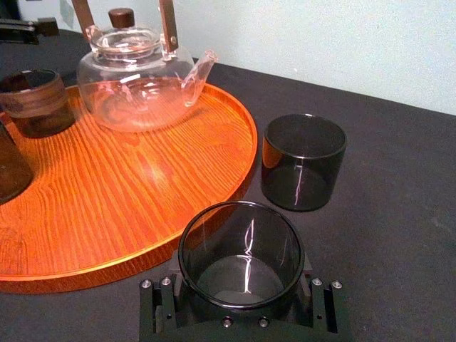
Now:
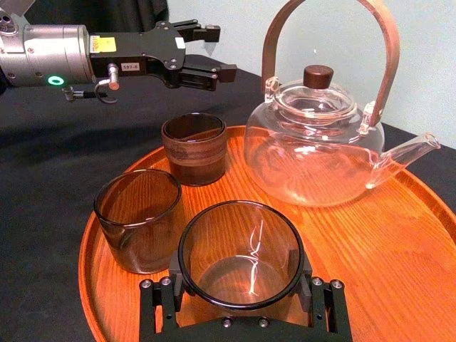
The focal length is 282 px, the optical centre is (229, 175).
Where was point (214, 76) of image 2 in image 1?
[32, 29]
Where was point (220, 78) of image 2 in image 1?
[43, 33]
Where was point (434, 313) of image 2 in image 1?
[223, 176]
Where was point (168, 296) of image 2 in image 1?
on the gripper
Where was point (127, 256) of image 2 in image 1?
out of view
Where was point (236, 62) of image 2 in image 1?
hidden
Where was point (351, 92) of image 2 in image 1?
[196, 41]
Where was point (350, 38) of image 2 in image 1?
out of view
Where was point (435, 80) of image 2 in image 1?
[247, 19]
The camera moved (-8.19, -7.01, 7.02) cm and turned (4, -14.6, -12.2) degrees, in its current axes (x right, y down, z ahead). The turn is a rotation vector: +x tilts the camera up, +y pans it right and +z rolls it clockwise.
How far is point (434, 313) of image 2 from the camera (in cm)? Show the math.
Match in image 1: (223, 176)
Lens distortion: small
With the camera's turn undone = (223, 176) rotated by (-4, 14.6, 12.2) degrees = (293, 202)
Parallax in x = 293 - 434 = -141 px
Pixels from centre = 293 - 229 = 64 px
Depth = (focal length · move right - pixels from centre · move ahead) / parallax = (282 · (-8.19) - 64 · 7.02) / (-141) = (-2309.58 - 449.28) / (-141) = -2758.86 / (-141) = 19.6 cm
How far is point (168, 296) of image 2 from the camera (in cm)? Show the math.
Match in image 1: it moves with the camera, so can't triangulate
Depth ≈ 14.7 cm
